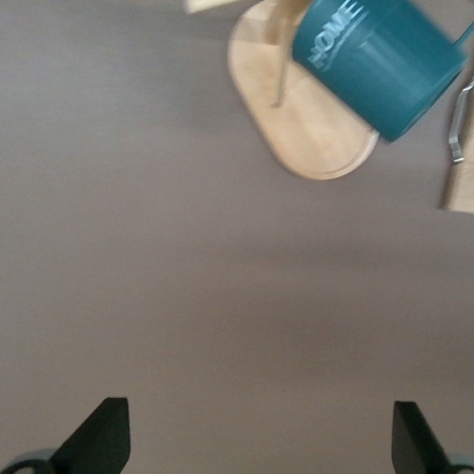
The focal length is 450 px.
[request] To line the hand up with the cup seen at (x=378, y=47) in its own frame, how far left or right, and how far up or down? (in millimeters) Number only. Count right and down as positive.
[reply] [66, -184]
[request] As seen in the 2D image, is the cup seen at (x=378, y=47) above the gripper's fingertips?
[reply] yes
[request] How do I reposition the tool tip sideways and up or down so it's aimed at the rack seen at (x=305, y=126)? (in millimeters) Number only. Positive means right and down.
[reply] [27, -188]
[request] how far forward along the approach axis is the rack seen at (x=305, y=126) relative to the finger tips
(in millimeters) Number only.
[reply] 399
